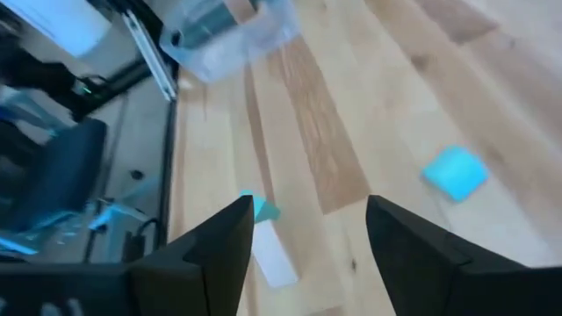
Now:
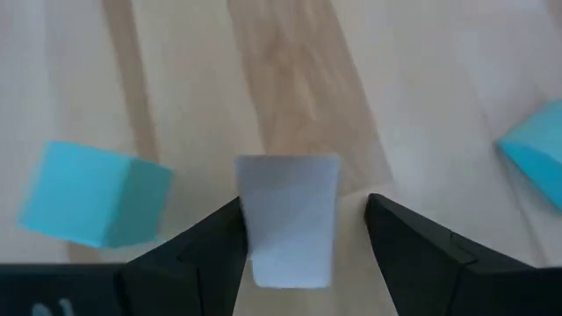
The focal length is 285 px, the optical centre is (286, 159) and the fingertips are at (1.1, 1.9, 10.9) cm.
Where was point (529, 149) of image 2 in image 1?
[437, 174]
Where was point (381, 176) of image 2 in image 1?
[366, 194]
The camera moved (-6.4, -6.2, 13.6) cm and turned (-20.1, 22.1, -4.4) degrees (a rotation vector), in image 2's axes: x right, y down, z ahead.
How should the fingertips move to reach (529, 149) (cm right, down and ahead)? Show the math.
In image 1: (437, 174)
Lens distortion: small
Corrected for the turn = (437, 174) rotated by (20.1, -22.1, 4.4) degrees = (319, 81)
Parallax in x = 319 - 529 = -210 px
Pixels from centre = 319 - 286 = 33 px
Depth = (focal length · move right - pixels from centre · move ahead) / parallax = (285 · (-6.4) - 33 · 13.6) / (-210) = (-1824 - 448.8) / (-210) = -2272.8 / (-210) = 10.8 cm
Right of the camera = (x - centre x) · depth / focal length = (529 - 286) · 10.8 / 285 = 9.2 cm
Down from the camera = (y - centre y) · depth / focal length = (149 - 159) · 10.8 / 285 = -0.4 cm
From the fingertips = (right, down, depth) - fingertips = (9.2, -0.4, 10.8) - (1.1, 1.9, 10.9) = (8.1, -2.3, -0.1) cm
Would the fingertips close on that exact spot? no
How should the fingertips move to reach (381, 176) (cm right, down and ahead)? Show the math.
In image 1: (366, 194)
Lens distortion: small
Corrected for the turn = (366, 194) rotated by (20.1, -22.1, 4.4) degrees = (254, 94)
Parallax in x = 254 - 381 = -127 px
Pixels from centre = 254 - 286 = -32 px
Depth = (focal length · move right - pixels from centre · move ahead) / parallax = (285 · (-6.4) - (-32) · 13.6) / (-127) = (-1824 - (-435.2)) / (-127) = -1388.8 / (-127) = 10.9 cm
Right of the camera = (x - centre x) · depth / focal length = (381 - 286) · 10.9 / 285 = 3.6 cm
Down from the camera = (y - centre y) · depth / focal length = (176 - 159) · 10.9 / 285 = 0.7 cm
From the fingertips = (right, down, depth) - fingertips = (3.6, 0.7, 10.9) - (1.1, 1.9, 10.9) = (2.5, -1.2, 0.0) cm
Would the fingertips close on that exact spot? maybe
